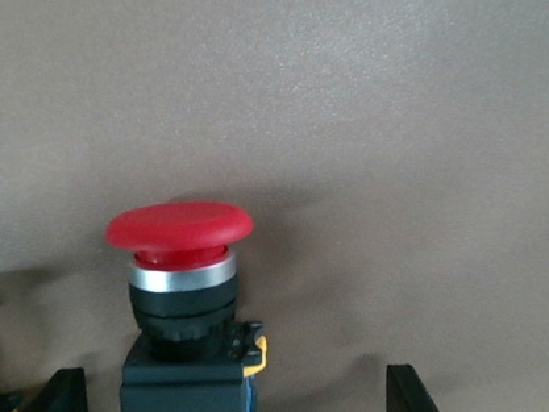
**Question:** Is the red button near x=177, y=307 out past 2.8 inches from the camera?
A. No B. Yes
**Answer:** B.

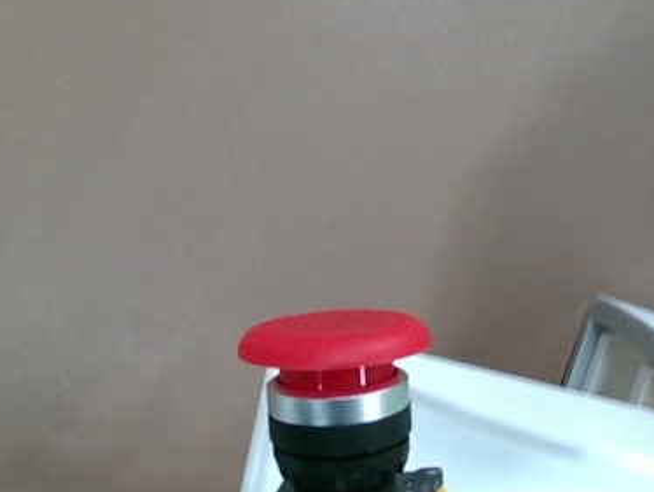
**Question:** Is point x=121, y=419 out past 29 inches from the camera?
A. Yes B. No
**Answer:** B.

